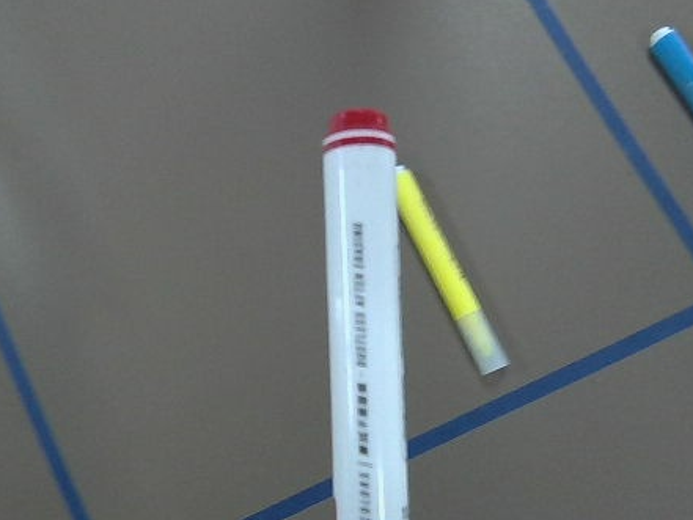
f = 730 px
measured depth of the surface at (635, 225) (m) = 0.426
true distance the surface at (65, 423) to the surface at (514, 57) (m) = 0.354
the surface at (412, 512) observed depth (m) = 0.409
depth at the surface at (531, 118) (m) = 0.444
depth reading for the surface at (65, 423) (m) = 0.439
